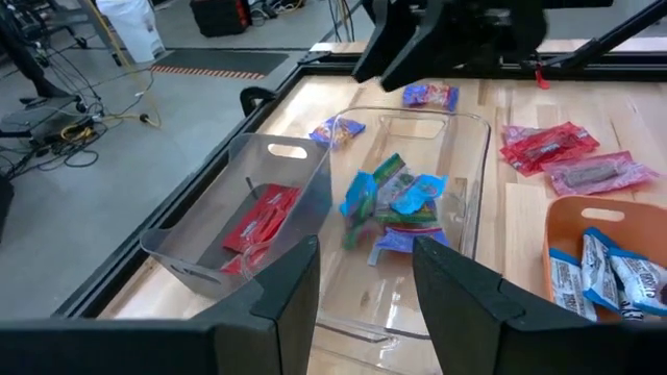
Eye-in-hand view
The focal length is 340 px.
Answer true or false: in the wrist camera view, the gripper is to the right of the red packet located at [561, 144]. false
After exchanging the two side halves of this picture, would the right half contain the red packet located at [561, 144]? no
